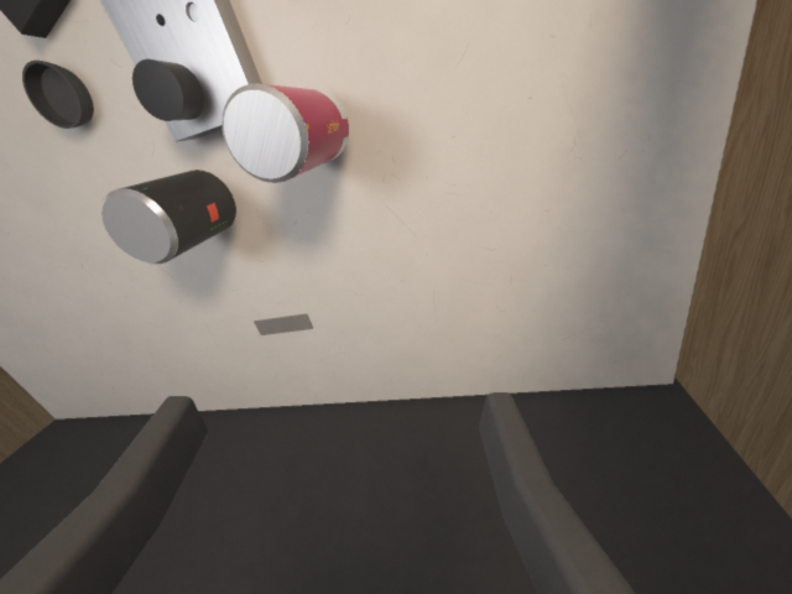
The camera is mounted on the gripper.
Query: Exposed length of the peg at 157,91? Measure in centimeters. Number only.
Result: 3
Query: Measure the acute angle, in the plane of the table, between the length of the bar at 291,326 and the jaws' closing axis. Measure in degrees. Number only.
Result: 14
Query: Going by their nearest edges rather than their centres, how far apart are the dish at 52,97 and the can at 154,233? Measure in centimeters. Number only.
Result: 11
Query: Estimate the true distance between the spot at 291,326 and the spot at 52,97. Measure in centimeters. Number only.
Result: 37
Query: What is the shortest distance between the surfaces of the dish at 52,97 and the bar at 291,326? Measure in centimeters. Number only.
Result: 29
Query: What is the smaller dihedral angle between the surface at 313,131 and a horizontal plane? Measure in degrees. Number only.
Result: 90
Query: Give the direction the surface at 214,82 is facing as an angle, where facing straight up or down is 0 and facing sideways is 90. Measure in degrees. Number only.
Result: 0
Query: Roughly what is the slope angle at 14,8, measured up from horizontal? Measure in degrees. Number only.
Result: 0
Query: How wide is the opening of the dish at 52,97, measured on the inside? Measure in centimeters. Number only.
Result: 6
